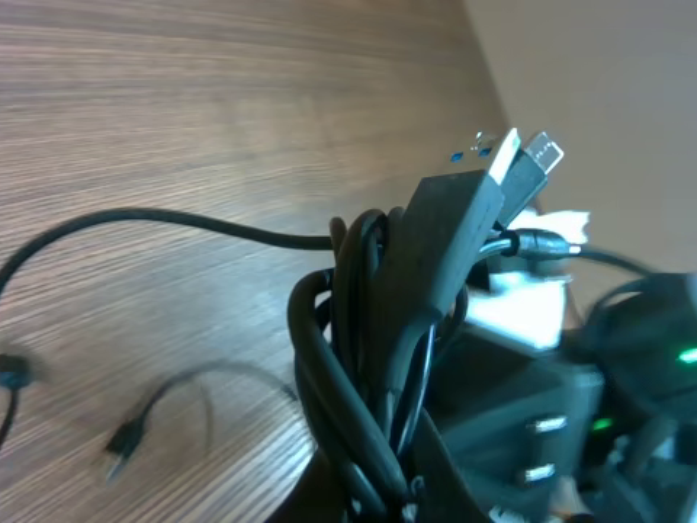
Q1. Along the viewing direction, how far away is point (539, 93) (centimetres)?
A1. Estimated at 74.5 centimetres.

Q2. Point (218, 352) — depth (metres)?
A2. It's roughly 0.325 metres from the lens.

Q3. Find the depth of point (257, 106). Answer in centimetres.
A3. Depth: 40.1 centimetres.

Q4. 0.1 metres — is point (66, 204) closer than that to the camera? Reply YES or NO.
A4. NO

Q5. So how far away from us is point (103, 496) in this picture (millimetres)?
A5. About 260 millimetres from the camera.

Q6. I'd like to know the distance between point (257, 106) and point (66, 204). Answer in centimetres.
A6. About 17.6 centimetres, straight-line.

